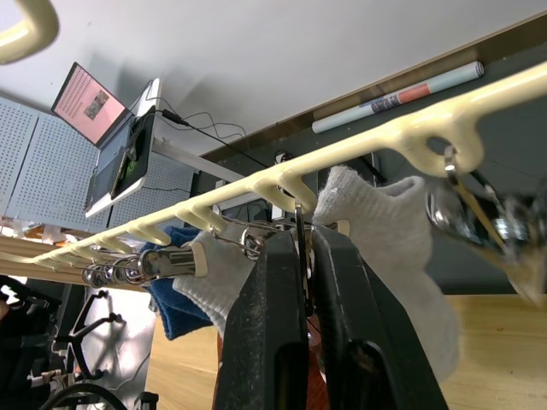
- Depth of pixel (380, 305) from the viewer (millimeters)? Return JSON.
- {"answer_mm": 67}
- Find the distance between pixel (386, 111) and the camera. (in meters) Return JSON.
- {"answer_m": 1.146}
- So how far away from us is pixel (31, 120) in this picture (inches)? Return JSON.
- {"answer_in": 54.9}
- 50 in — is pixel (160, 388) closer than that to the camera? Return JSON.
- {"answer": true}
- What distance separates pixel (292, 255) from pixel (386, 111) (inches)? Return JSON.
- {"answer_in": 46.5}
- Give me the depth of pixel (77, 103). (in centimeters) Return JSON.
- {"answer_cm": 120.3}
